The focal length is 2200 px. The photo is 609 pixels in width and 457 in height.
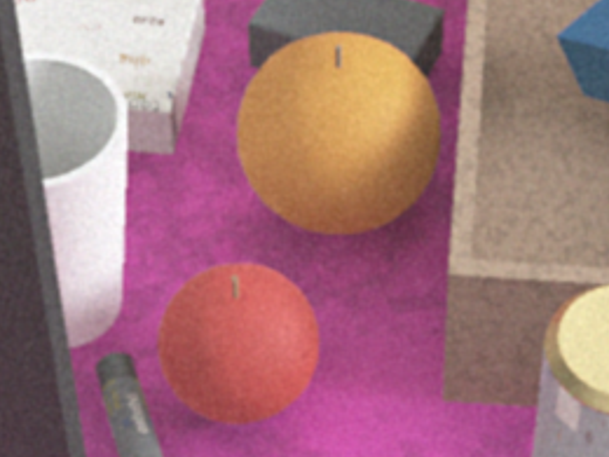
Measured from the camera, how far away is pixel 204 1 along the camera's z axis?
982 millimetres

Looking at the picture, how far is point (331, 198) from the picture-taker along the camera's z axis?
0.845m

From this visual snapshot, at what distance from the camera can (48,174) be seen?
2.791 feet

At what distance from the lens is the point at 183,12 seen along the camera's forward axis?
0.939 metres

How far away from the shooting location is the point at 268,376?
0.794 meters
